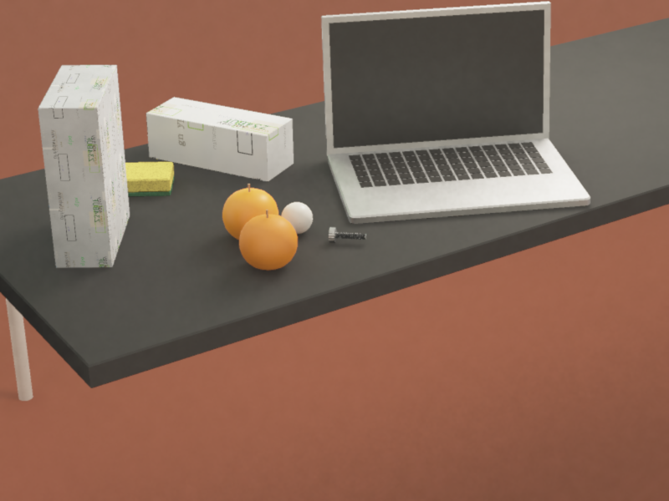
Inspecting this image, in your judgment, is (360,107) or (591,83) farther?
(591,83)

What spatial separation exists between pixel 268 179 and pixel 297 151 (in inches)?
4.44

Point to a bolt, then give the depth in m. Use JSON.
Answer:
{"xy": [342, 235], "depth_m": 1.895}

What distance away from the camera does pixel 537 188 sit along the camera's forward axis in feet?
6.597

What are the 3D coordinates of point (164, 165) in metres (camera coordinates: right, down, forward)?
(-0.232, -0.116, 2.069)

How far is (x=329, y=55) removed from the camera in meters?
2.082

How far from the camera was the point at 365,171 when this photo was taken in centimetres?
206.9

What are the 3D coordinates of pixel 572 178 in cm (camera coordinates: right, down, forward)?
(31.9, -9.7, 203.8)

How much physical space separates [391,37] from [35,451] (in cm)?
122.9

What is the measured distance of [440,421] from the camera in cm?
295.1

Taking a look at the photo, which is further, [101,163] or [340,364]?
[340,364]

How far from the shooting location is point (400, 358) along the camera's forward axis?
10.394ft

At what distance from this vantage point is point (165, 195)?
2.040 metres

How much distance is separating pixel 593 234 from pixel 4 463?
61.49 inches

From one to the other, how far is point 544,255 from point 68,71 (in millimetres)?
1915

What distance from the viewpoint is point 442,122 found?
84.08 inches

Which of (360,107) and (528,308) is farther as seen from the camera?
(528,308)

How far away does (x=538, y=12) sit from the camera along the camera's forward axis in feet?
6.898
